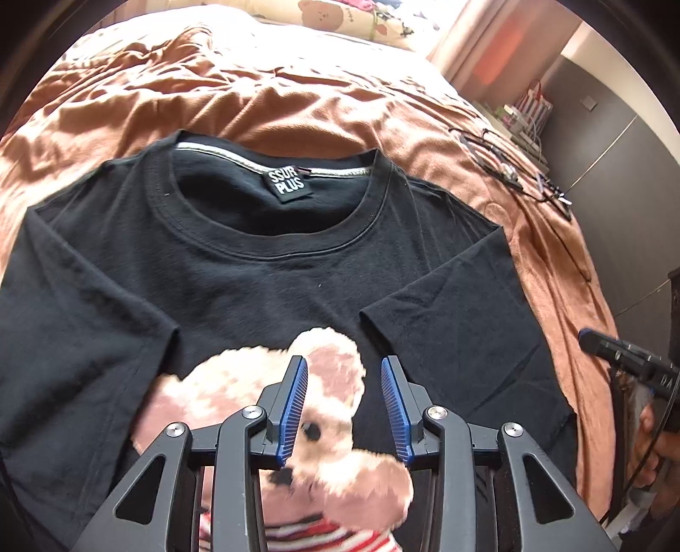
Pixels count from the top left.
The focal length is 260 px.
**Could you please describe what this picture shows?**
A gripper with blue-tipped jaws is held open over a black T-shirt with a pink teddy bear print, which is laid out on an orange-brown bed cover.

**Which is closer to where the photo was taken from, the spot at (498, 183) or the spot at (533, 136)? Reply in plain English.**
Pretty sure it's the spot at (498, 183).

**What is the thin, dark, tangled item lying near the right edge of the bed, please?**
A black cable.

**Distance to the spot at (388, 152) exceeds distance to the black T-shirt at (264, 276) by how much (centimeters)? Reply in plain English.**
8 cm more distance.

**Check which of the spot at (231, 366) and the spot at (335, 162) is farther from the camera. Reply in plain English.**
The spot at (335, 162) sits farther back.

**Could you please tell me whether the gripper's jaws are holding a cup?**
No, the gripper's jaws are open with no cup between them.

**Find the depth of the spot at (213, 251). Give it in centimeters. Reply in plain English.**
The camera is 14 cm from the spot at (213, 251).

